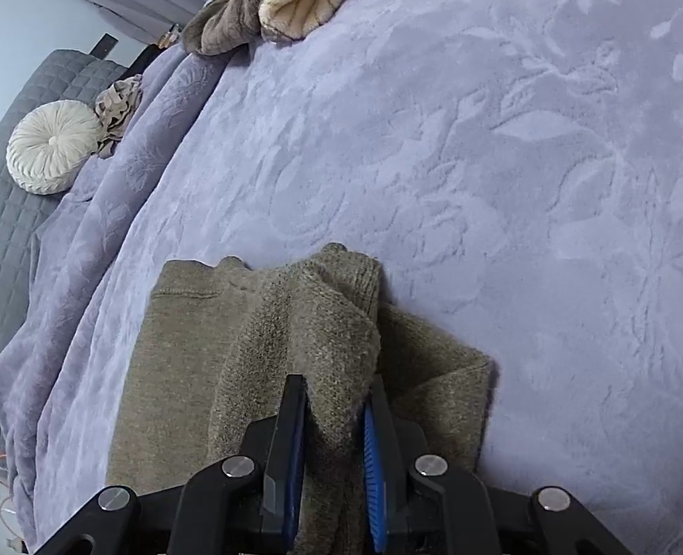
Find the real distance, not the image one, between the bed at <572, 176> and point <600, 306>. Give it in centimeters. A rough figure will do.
5 centimeters
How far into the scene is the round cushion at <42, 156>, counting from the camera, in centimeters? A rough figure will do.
104 centimeters
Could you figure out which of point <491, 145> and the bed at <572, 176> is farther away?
Point <491, 145>
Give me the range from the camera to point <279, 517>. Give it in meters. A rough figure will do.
0.07 meters
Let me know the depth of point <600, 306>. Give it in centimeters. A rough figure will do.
10 centimeters
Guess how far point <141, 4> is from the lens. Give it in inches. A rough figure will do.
59 inches
